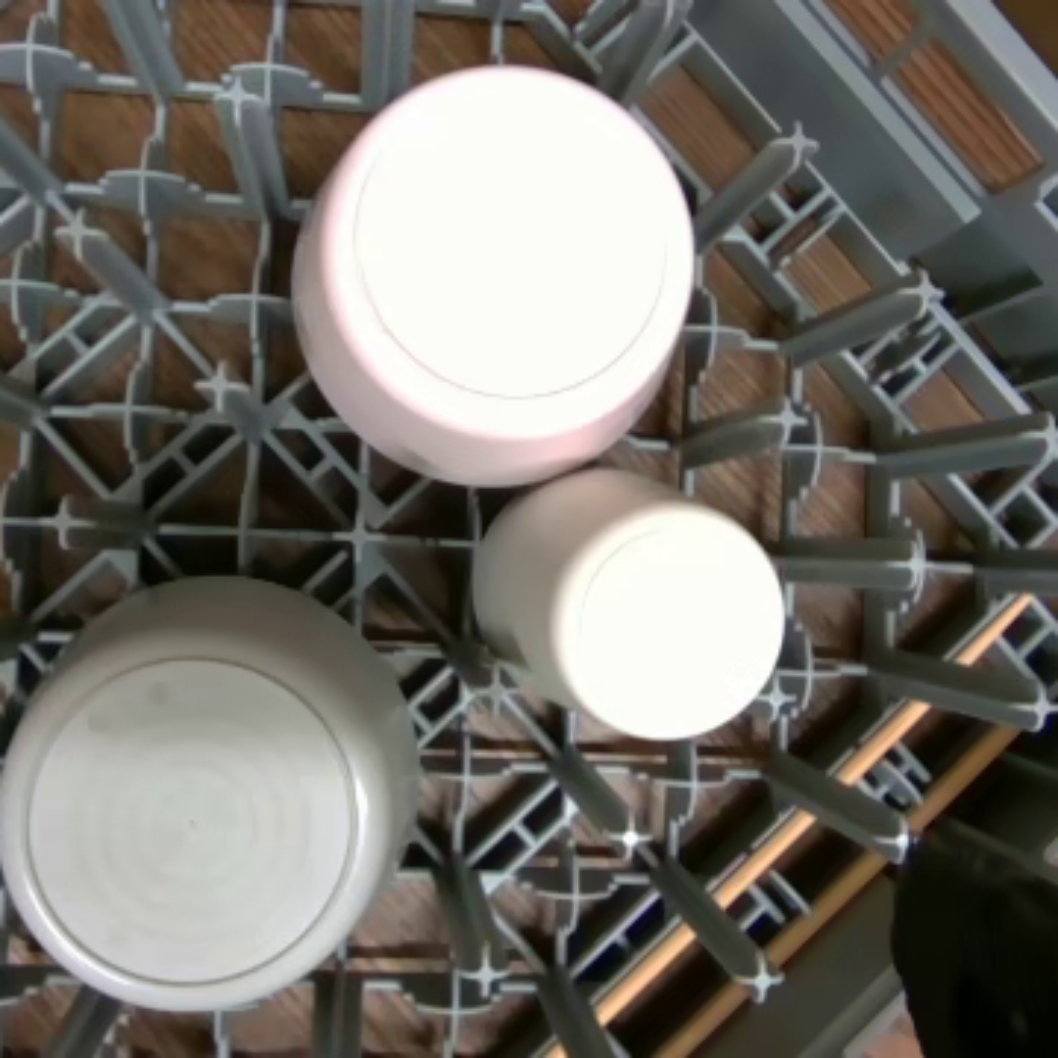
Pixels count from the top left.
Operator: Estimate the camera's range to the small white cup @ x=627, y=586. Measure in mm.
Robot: The depth is 224 mm.
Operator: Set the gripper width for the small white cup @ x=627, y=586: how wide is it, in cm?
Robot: Just about 5.5 cm.
